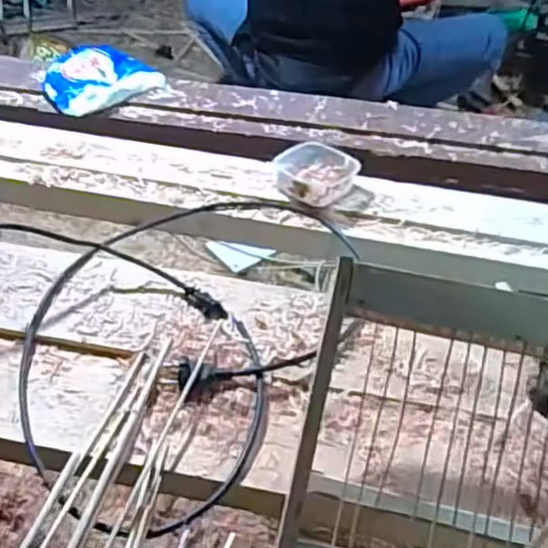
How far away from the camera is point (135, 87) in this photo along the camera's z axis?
105.3 centimetres

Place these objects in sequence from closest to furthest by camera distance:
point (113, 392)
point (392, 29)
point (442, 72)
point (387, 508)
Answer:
point (387, 508) → point (113, 392) → point (392, 29) → point (442, 72)

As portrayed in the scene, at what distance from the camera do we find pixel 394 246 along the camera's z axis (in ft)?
2.772

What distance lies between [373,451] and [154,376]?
0.714 feet

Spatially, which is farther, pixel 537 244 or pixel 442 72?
pixel 442 72

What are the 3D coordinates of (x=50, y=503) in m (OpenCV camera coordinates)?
(-0.189, 0.192, 0.570)

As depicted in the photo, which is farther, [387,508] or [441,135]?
[441,135]

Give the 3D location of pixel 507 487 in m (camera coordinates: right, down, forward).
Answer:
(0.197, 0.180, 0.615)

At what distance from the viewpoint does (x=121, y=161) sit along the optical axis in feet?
3.001

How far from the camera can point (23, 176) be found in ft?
2.915

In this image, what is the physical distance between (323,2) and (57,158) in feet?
2.770

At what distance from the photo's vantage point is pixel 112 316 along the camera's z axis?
715mm

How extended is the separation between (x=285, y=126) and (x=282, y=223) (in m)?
0.216

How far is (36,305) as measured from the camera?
72.0 cm

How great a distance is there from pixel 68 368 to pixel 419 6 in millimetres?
1706

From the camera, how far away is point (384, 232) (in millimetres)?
855

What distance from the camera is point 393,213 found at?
0.878m

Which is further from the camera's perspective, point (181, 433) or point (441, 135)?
point (441, 135)

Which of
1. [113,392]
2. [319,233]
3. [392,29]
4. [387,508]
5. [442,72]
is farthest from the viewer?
[442,72]

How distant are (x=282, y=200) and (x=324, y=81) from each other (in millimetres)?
845

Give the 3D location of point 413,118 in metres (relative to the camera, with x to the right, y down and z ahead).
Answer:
(0.209, -0.238, 1.037)

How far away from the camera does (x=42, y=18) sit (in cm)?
259.2

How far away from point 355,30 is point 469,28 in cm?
33.7
